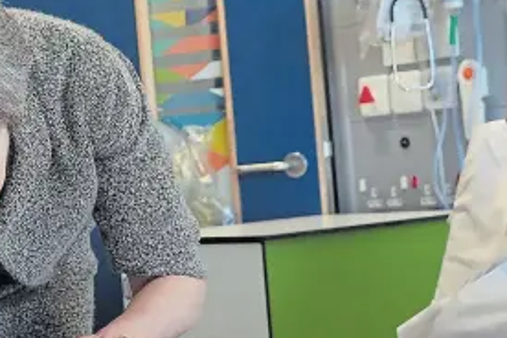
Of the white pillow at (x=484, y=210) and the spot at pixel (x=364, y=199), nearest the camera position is the white pillow at (x=484, y=210).
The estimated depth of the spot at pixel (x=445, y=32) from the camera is 3.75 m.
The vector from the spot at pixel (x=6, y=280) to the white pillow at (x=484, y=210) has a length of 0.84 m.
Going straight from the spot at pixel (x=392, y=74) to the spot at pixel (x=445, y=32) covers 0.17 m.
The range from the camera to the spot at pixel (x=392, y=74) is 3.88 m.
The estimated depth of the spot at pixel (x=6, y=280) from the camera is 2.38 m.
